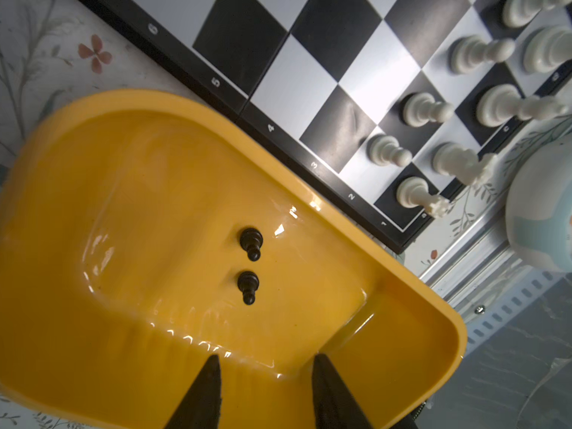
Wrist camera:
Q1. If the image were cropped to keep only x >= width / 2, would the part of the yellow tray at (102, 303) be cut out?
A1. Yes.

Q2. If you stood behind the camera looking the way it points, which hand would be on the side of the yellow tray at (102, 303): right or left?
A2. Left.

